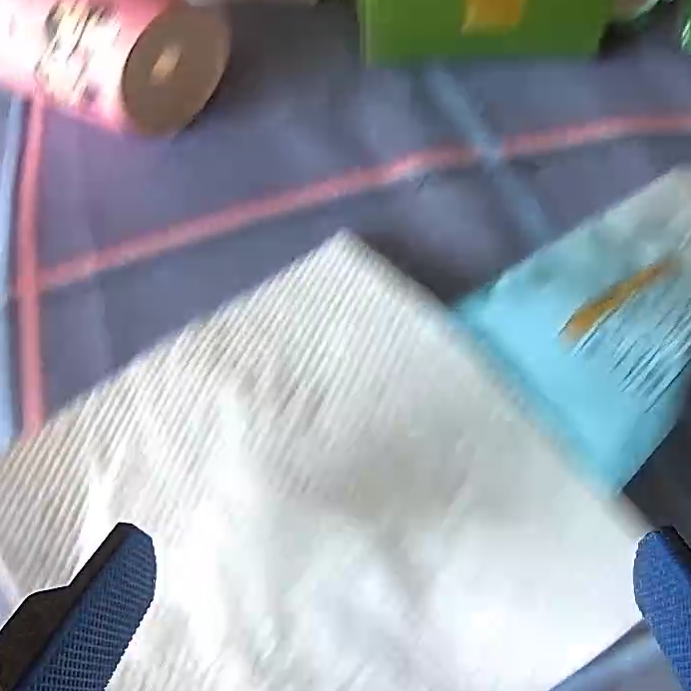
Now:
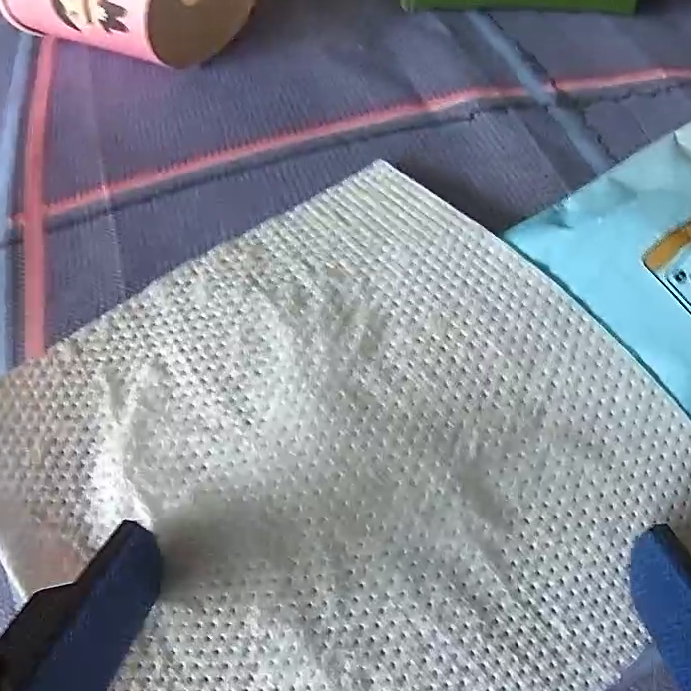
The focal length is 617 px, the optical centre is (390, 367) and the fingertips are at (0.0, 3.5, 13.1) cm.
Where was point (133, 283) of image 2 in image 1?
[118, 355]
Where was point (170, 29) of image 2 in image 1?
[144, 102]
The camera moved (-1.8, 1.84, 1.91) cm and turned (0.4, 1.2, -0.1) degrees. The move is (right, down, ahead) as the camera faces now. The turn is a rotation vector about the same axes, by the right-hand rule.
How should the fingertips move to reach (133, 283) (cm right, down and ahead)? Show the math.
In image 1: (118, 355)
Lens distortion: large, but it mostly cancels out here
With the camera's turn undone = (118, 355) rotated by (-0.4, -1.2, 0.1) degrees = (102, 359)
Shift in y = 359 - 283 = 76 px
Pixels from centre = 359 - 367 = -8 px
Depth = (focal length * move down - pixels from centre * move ahead) / shift = (617 * 1.84 - (-8) * 1.91) / 76 = (1135.28 - (-15.28)) / 76 = 1150.56 / 76 = 15.1 cm
Right of the camera ~ -6.7 cm
Down from the camera ~ -2.2 cm
Offset = (right, down, depth) - fingertips = (-6.7, -2.2, 15.1) - (0.0, 3.5, 13.1) = (-6.7, -5.7, 2.0) cm
Between the fingers? no
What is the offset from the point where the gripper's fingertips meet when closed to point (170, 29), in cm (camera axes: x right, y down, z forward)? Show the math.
In image 1: (144, 102)
Lens distortion: too large to triangulate
Estimated depth ~ 16.6 cm
Right of the camera ~ -7.0 cm
Down from the camera ~ -10.8 cm
Offset = (right, down, depth) - fingertips = (-7.0, -10.8, 16.6) - (0.0, 3.5, 13.1) = (-7.0, -14.3, 3.5) cm
Between the fingers? no
